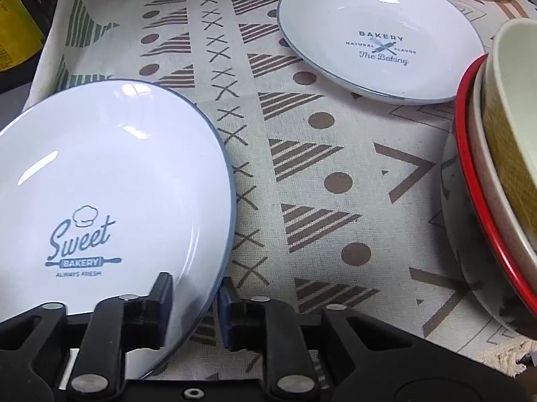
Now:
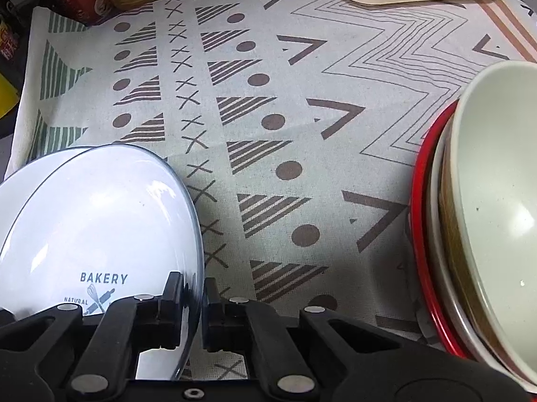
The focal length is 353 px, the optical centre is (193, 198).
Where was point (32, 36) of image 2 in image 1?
out of view
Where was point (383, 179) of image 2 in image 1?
[412, 137]
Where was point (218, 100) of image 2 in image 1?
[248, 56]
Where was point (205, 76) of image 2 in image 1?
[236, 35]
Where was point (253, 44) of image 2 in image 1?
[284, 12]
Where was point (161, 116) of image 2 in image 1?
[191, 67]
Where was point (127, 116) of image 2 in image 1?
[155, 66]
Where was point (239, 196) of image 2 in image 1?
[270, 141]
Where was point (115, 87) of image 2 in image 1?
[143, 40]
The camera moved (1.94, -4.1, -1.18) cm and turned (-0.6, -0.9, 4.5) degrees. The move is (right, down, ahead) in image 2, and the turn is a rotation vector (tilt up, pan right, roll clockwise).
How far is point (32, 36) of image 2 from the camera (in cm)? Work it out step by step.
In image 1: out of view, so can't triangulate
Depth by eye: about 29.8 cm
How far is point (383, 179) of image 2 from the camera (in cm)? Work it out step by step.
In image 1: (412, 137)
Lens distortion: too large to triangulate
Depth by eye: about 20.6 cm
